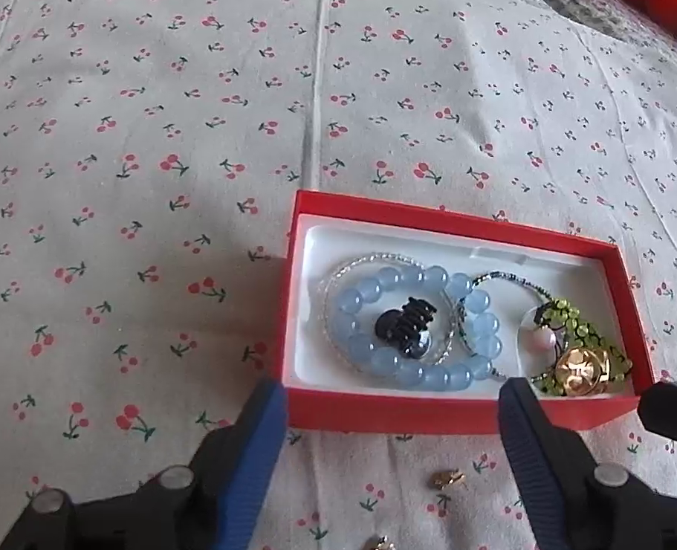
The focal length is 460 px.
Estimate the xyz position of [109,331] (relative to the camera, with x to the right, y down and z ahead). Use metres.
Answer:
(-0.108, 0.026, 0.196)

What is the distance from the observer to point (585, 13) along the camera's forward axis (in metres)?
0.521

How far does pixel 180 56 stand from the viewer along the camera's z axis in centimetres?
29.5

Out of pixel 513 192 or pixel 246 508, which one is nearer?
pixel 246 508

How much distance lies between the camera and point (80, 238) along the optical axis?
0.219m

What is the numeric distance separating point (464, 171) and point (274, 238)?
134mm

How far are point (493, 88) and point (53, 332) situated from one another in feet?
1.134

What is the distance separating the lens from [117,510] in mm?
72

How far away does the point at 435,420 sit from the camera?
0.585 feet

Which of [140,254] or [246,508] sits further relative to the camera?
[140,254]

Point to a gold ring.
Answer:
(581, 379)

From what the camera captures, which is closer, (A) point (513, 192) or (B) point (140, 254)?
(B) point (140, 254)

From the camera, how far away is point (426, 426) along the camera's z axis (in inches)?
7.45

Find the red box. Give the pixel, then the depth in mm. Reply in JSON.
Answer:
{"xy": [462, 412], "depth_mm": 168}

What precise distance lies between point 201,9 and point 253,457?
0.342 meters

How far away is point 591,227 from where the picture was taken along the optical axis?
28.4cm

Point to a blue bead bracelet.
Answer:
[410, 375]

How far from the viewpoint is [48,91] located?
26.9 cm

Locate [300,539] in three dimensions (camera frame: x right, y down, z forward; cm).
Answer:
(-1.8, 10.9, 16.7)

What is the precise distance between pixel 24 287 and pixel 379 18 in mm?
321

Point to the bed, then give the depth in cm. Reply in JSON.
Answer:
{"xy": [484, 104], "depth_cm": 32.2}
